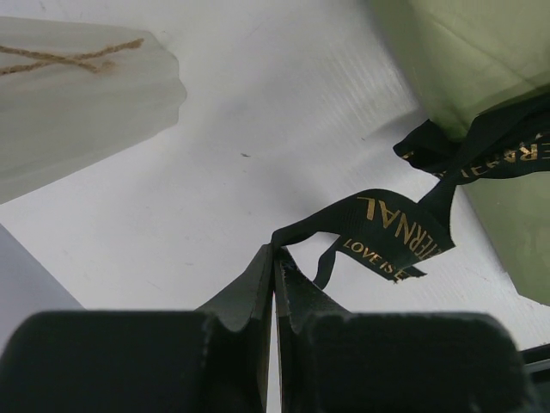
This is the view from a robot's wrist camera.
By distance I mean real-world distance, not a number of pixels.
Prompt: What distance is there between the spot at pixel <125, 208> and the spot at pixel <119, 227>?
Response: Somewhere around 2.5cm.

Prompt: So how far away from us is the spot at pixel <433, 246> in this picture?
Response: It's 16.5cm away.

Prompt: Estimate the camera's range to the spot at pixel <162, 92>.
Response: I'd estimate 22.8cm.

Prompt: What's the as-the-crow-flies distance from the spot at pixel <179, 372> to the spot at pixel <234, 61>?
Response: Roughly 24.2cm in a straight line.

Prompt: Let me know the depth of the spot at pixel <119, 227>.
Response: Around 33.1cm.

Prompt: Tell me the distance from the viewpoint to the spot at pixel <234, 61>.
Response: The depth is 23.9cm.

